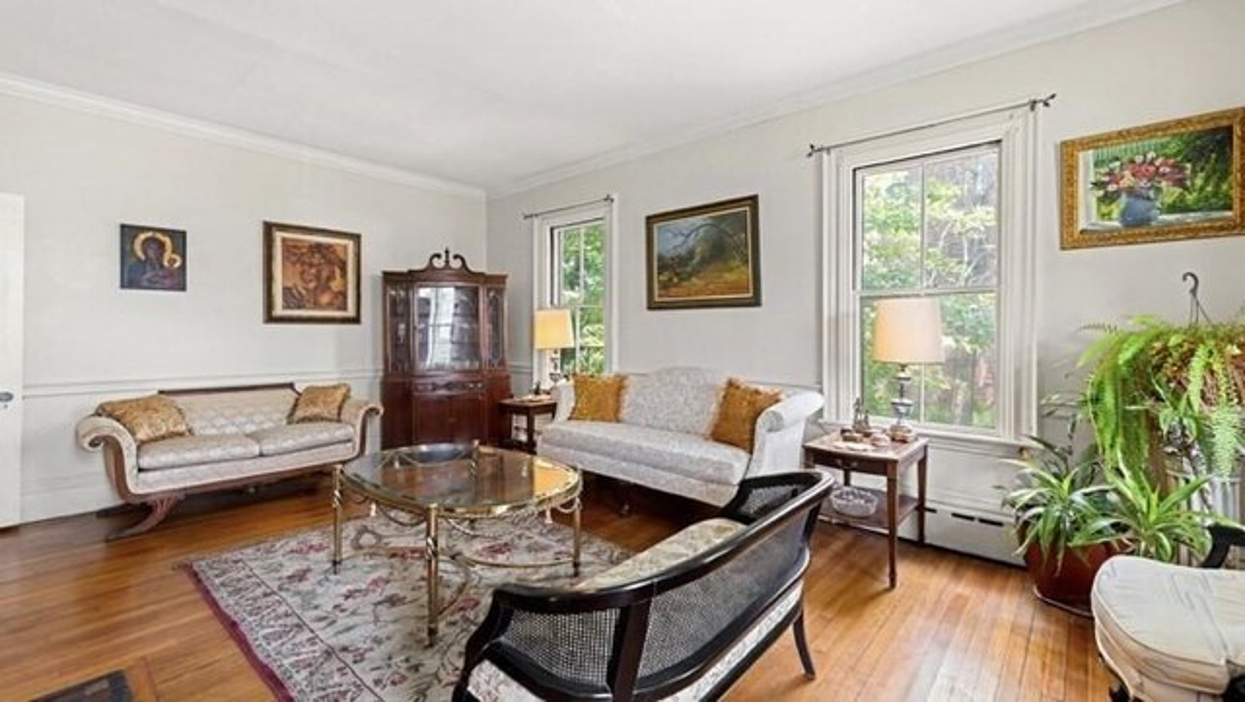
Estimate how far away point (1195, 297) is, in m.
2.412
